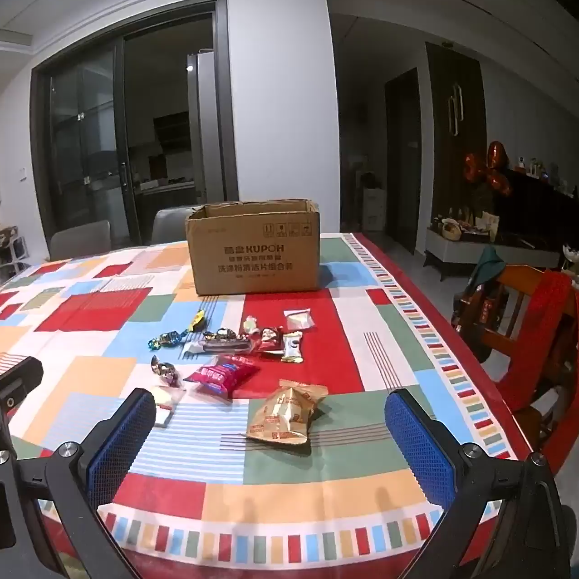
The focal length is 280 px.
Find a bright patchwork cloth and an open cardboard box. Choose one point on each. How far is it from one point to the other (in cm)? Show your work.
Bright patchwork cloth: pixel (357, 357), depth ~ 34.9 cm
Open cardboard box: pixel (253, 251), depth ~ 47.6 cm
Gap across the image ~ 21.6 cm
Depth gap = 47.6 - 34.9 = 12.7 cm
Distance = sqrt(gap across the image**2 + depth gap**2) = sqrt(21.6**2 + 12.7**2) = 25.1 cm
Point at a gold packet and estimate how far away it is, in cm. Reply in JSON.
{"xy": [289, 412], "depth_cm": 24.1}
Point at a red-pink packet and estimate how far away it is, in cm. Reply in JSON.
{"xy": [221, 375], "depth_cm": 29.8}
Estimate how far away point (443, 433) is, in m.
0.07
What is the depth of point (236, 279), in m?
0.51
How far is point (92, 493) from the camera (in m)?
0.05
